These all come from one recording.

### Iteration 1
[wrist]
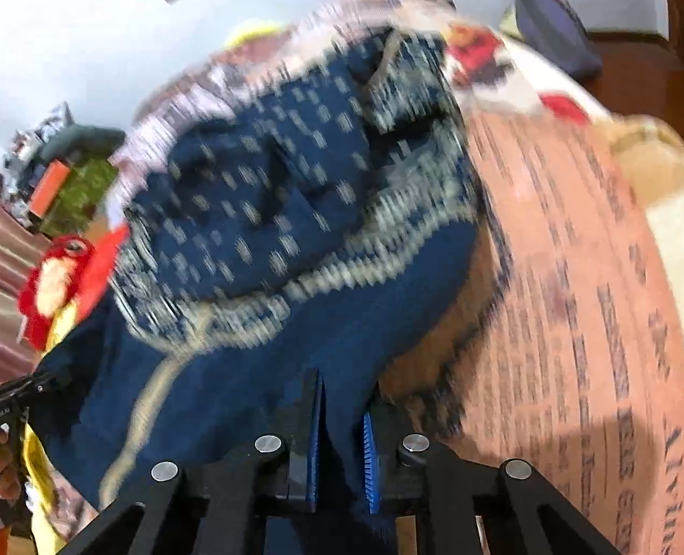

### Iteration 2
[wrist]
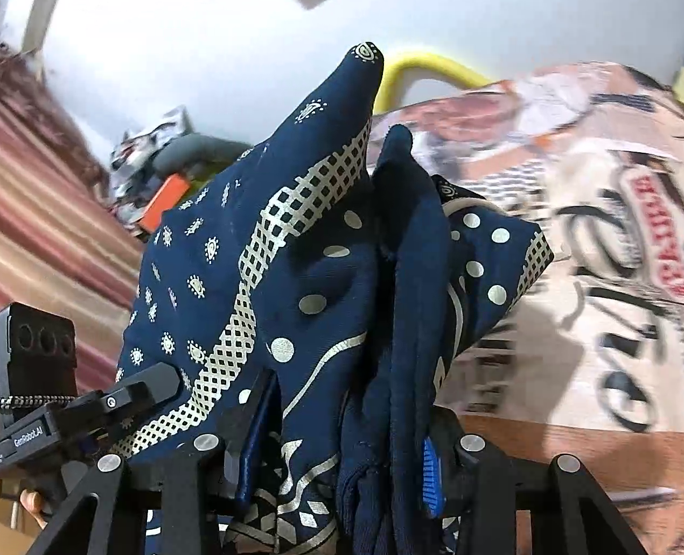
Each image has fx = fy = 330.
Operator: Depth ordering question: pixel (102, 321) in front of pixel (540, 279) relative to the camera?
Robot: No
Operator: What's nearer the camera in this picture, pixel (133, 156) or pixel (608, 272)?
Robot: pixel (608, 272)
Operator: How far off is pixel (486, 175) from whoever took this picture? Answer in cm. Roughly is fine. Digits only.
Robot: 37
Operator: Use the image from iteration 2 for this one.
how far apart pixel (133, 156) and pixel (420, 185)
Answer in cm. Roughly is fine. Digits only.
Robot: 164
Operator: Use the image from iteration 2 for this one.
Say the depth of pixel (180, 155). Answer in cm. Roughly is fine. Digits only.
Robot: 127
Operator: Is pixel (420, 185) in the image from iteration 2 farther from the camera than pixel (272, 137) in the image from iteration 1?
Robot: No
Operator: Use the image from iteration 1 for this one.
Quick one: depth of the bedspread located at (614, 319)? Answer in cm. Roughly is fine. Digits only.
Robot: 14
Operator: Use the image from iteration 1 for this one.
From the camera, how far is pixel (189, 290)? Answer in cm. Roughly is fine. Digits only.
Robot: 25
